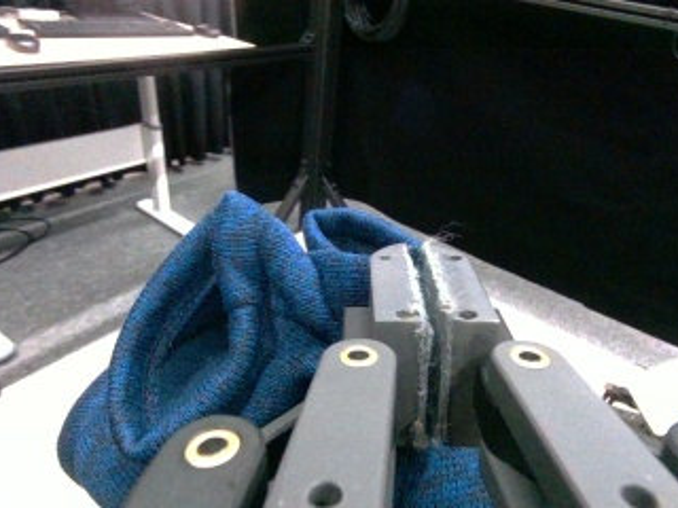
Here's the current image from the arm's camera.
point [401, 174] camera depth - 164cm.
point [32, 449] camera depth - 40cm.
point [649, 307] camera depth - 128cm.
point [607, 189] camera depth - 123cm.
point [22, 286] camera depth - 150cm.
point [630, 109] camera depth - 112cm.
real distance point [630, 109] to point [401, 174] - 74cm.
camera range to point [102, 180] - 206cm.
